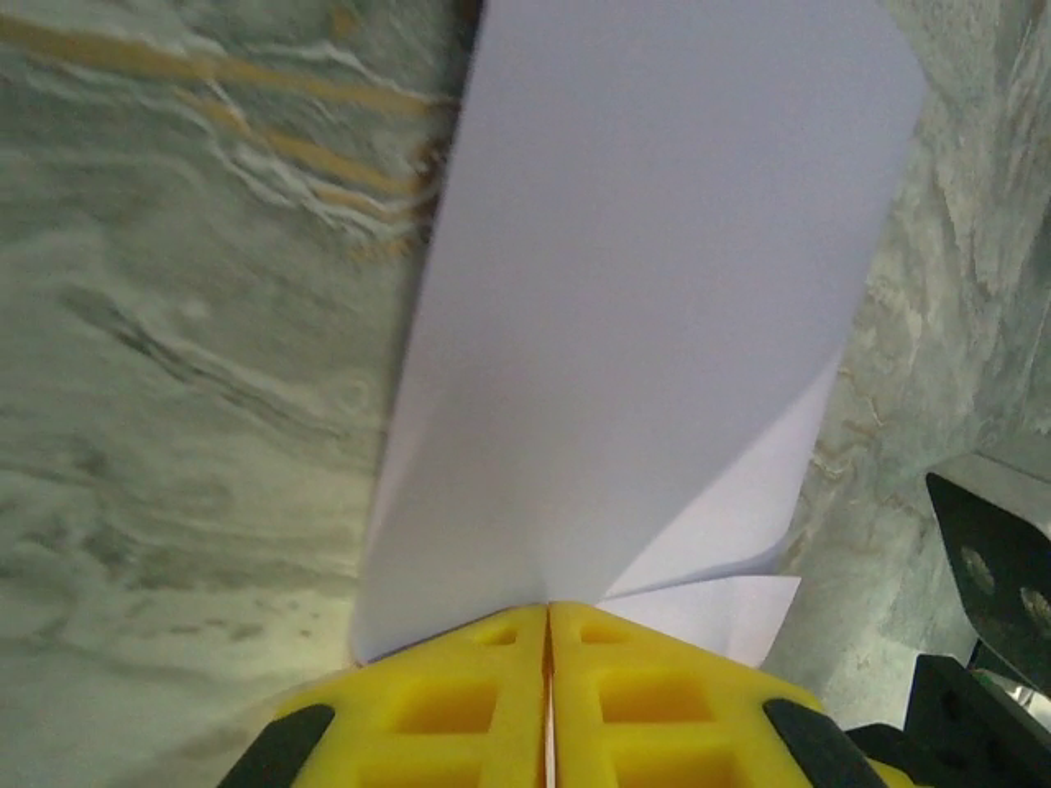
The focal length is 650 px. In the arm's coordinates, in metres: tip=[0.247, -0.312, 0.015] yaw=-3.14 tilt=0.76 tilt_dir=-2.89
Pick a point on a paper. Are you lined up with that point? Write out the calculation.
Paper: at (674, 173)
Where the gripper would land if lowered straight down: (537, 633)
Offset right in the picture ≈ 0.024 m
Offset up in the picture ≈ 0.064 m
Picture right, in the arm's axes = (cos(yaw), sin(yaw)) = (cos(-3.14), sin(-3.14)) = (-1.000, -0.002)
Picture up, in the arm's axes = (-sin(yaw), cos(yaw)) = (0.002, -1.000)
Move = offset right × picture right + offset up × picture up = 0.024 × (-1.000, -0.002) + 0.064 × (0.002, -1.000) = (-0.024, -0.064) m
Target = tip + move = (0.247, -0.312) + (-0.024, -0.064) = (0.223, -0.376) m
Distance to move = √((-0.024)² + (-0.064)²) = 0.068 m
Lined up (within 0.02 m)? 0.068 ≥ 0.02, so no
